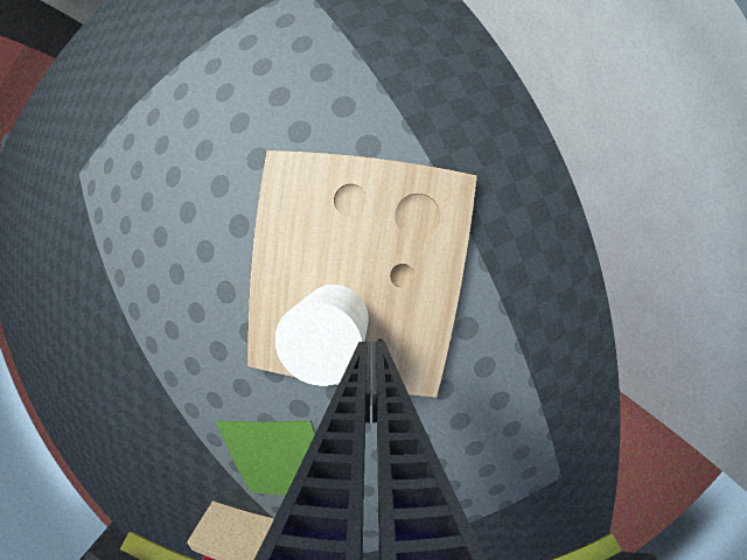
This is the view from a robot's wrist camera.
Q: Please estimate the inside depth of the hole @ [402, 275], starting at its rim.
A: Roughly 0.007 meters.
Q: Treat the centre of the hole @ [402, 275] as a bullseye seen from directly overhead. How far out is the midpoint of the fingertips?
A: Roughly 0.030 meters.
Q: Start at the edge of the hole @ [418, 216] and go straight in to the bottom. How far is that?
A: Roughly 0.003 meters.
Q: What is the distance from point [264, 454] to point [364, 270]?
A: Roughly 0.207 meters.
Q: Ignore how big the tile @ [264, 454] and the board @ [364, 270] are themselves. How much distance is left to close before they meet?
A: Roughly 0.046 meters.
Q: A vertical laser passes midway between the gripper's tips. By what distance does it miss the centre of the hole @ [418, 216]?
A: Roughly 0.071 meters.
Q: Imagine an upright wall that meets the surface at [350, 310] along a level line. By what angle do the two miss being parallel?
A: Roughly 1 deg.
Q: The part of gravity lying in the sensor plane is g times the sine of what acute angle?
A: Roughly 8 deg.
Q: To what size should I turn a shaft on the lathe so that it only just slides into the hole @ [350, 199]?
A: Roughly 0.023 meters.
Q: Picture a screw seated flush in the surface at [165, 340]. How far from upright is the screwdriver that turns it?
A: Roughly 0 deg.
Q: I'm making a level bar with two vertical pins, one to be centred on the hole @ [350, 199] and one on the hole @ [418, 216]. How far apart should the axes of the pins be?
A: Roughly 0.048 meters.
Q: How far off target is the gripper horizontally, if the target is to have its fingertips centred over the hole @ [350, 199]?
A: Roughly 0.078 meters.
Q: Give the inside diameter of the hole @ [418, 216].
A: Roughly 0.032 meters.
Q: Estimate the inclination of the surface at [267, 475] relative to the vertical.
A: Roughly 90 deg.
